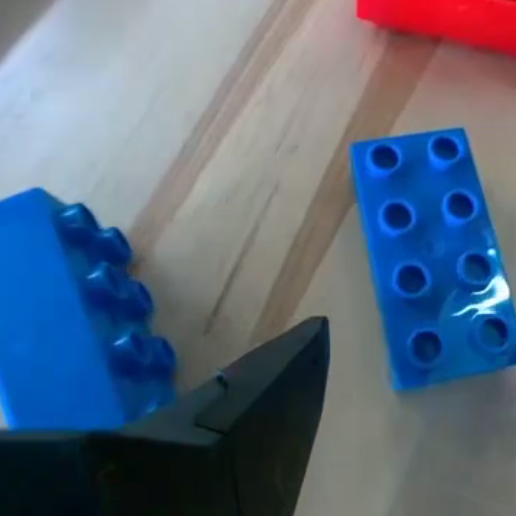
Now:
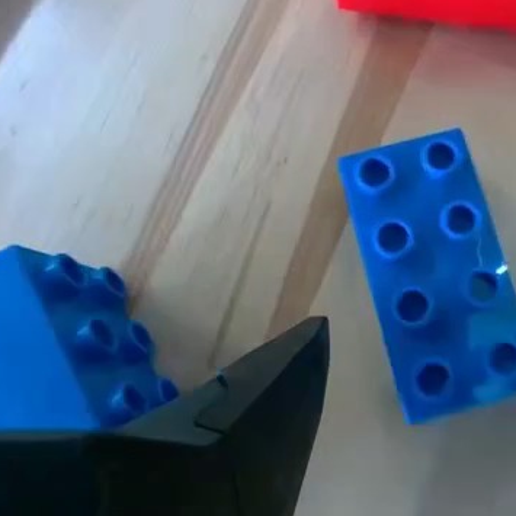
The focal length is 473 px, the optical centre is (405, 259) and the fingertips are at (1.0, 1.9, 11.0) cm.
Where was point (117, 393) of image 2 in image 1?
[121, 336]
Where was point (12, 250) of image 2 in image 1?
[34, 192]
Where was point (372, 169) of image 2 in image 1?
[382, 155]
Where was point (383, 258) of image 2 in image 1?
[386, 233]
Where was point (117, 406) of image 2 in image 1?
[121, 348]
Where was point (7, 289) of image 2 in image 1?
[27, 228]
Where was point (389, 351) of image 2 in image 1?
[385, 319]
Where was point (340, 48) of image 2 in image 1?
[356, 52]
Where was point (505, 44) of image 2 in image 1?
[504, 64]
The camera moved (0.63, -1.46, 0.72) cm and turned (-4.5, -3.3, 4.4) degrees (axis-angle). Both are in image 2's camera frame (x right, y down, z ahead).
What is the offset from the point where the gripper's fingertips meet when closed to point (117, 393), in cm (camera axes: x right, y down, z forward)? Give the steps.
In image 1: (121, 336)
Lens distortion: small
Without the rotation = (121, 336) rotated by (4.5, 3.3, -4.4) degrees = (165, 316)
Shift in y = 316 - 393 = -77 px
Pixels from centre = 316 - 259 = 57 px
Depth = (focal length × move down - pixels from centre × move ahead) / shift = (473 × (-1.46) - 57 × 0.72) / (-77) = (-690.58 - 41.04) / (-77) = -731.62 / (-77) = 9.5 cm
Right of the camera = (x - centre x) × depth / focal length = (117 - 405) × 9.5 / 473 = -5.8 cm
Down from the camera = (y - centre y) × depth / focal length = (393 - 259) × 9.5 / 473 = 2.7 cm
Offset = (right, down, depth) - fingertips = (-5.8, 2.7, 9.5) - (1.0, 1.9, 11.0) = (-6.8, 0.8, -1.5) cm
Would closing now pinch that exact spot? no
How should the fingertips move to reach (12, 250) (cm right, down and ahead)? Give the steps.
In image 1: (34, 192)
Lens distortion: small
Without the rotation = (34, 192) rotated by (4.5, 3.3, -4.4) degrees = (67, 184)
Shift in y = 184 - 250 = -66 px
Pixels from centre = 184 - 259 = -75 px
Depth = (focal length × move down - pixels from centre × move ahead) / shift = (473 × (-1.46) - (-75) × 0.72) / (-66) = (-690.58 - (-54)) / (-66) = -636.58 / (-66) = 9.6 cm
Right of the camera ≈ -8.2 cm
Down from the camera ≈ -0.2 cm
Offset = (right, down, depth) - fingertips = (-8.2, -0.2, 9.6) - (1.0, 1.9, 11.0) = (-9.2, -2.1, -1.4) cm
Would closing now pinch that exact spot? no
